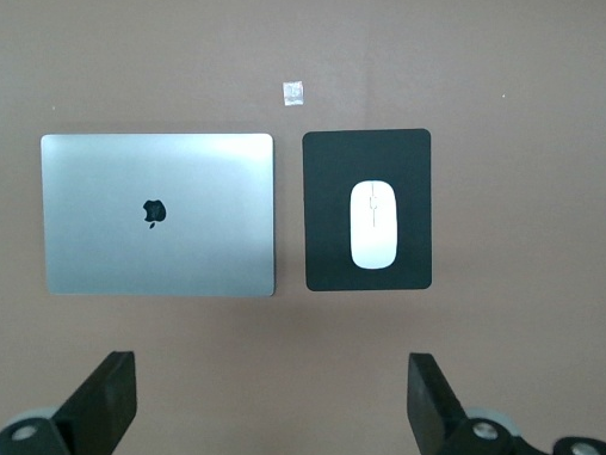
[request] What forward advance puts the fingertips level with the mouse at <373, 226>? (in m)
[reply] 0.433 m
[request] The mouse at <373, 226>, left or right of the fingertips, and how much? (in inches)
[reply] right 4.0 in
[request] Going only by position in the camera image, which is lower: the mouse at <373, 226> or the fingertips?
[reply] the fingertips
